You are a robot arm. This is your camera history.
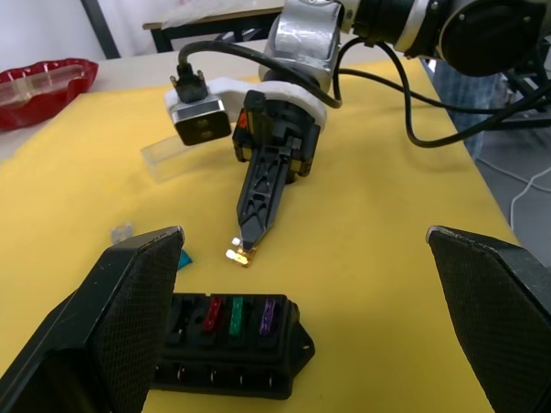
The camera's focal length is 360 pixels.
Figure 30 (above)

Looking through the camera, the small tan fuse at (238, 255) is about 24.3 centimetres away.
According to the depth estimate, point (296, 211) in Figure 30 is 27.4 centimetres from the camera.
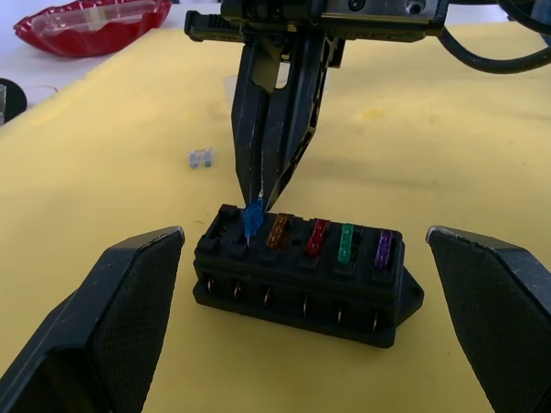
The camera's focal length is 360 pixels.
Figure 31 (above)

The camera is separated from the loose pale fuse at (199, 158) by 26.3 centimetres.
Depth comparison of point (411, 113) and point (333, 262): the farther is point (411, 113).
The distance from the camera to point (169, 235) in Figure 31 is 9.3 centimetres.
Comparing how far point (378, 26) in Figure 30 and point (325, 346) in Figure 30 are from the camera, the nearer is point (325, 346) in Figure 30.
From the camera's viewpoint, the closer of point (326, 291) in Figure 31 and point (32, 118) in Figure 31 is point (326, 291) in Figure 31.
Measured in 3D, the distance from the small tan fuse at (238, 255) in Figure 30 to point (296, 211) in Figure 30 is 5.9 centimetres.
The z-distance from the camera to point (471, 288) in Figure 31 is 8.2 centimetres.
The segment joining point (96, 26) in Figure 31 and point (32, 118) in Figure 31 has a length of 25.2 centimetres.
